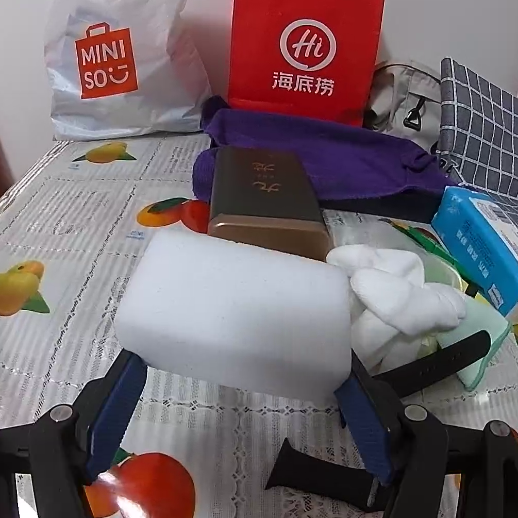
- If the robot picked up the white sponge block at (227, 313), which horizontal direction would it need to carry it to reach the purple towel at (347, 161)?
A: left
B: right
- B: right
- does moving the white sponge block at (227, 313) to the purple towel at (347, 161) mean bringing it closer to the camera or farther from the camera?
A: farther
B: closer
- A: farther
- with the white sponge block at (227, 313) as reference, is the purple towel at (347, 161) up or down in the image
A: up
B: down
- A: up
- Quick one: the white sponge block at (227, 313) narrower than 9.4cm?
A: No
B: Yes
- B: Yes
